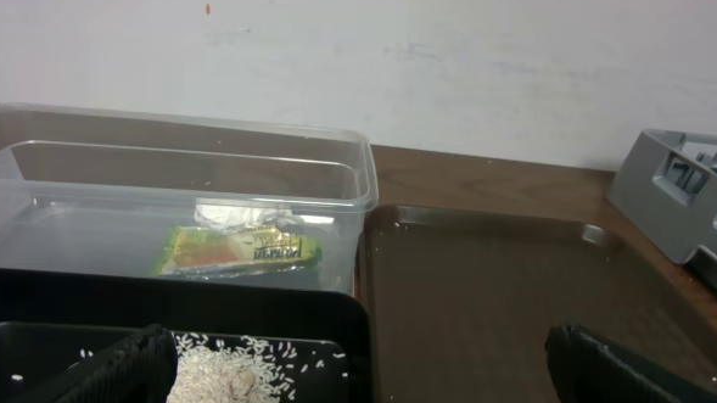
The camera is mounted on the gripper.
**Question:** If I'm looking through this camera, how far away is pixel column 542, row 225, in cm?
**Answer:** About 44.5 centimetres from the camera.

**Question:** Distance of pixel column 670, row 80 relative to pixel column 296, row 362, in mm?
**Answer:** 635 millimetres or so.

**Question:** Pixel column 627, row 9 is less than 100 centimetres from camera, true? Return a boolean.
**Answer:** True

